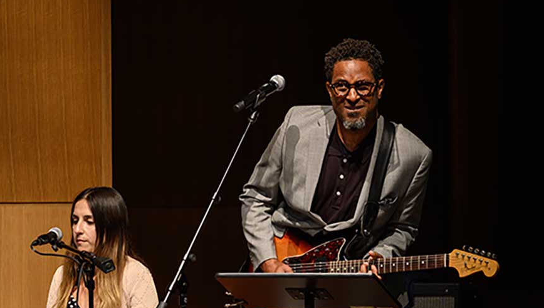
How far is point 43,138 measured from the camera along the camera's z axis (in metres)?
8.41

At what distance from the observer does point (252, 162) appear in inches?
434

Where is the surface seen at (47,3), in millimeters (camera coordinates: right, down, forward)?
(-1090, -732, 8459)

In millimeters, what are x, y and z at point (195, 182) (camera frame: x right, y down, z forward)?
(-486, 183, 11015)

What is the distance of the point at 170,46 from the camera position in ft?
35.8

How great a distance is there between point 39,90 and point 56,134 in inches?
9.0

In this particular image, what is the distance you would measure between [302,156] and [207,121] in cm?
277

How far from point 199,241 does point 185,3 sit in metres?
1.51

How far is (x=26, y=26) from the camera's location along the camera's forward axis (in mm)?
8412

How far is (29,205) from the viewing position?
835 centimetres

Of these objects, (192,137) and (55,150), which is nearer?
(55,150)

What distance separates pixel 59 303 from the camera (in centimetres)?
784

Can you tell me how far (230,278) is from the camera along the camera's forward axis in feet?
19.8

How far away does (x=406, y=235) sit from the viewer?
806 centimetres

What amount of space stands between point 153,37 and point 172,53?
15cm

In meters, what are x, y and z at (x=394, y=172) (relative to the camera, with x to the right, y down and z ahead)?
(0.56, 0.08, 8.01)

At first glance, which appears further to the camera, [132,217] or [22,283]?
[132,217]

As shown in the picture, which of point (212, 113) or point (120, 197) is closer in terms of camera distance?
point (120, 197)

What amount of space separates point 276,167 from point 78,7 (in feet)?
4.11

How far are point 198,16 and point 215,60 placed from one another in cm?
30

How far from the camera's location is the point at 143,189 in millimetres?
11038
